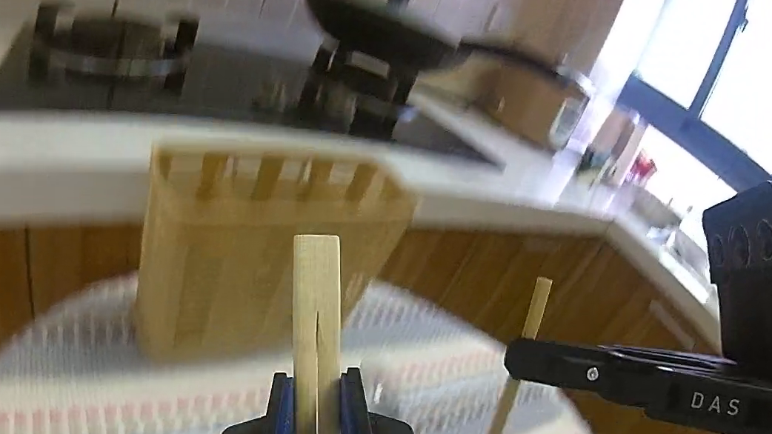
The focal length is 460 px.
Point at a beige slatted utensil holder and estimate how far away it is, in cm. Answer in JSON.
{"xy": [227, 216], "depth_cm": 24.8}
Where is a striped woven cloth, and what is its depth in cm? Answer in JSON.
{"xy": [70, 413], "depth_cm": 26.1}
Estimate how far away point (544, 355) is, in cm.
17.5
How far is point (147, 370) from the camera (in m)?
0.31
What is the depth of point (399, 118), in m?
0.69
